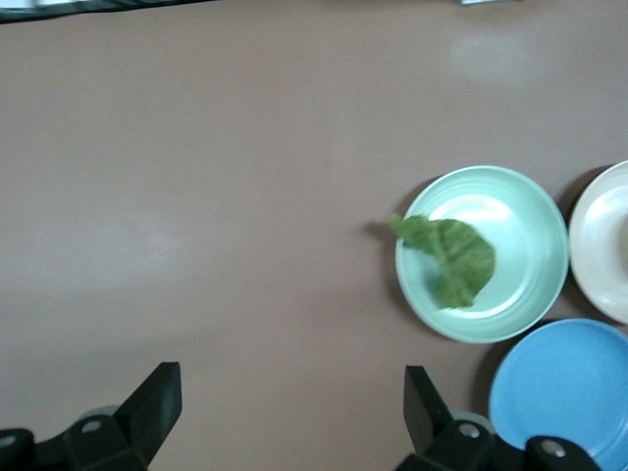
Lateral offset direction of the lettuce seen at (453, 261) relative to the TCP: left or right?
right
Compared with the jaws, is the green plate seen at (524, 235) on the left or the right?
right
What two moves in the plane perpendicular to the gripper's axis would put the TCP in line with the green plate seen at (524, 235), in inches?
right by 9.8, then up by 1.7
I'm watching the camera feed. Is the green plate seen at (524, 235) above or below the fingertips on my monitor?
Above.
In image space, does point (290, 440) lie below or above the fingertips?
Below.
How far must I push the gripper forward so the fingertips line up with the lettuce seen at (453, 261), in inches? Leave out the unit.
10.4
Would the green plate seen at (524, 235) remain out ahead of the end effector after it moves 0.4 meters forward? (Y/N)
N.
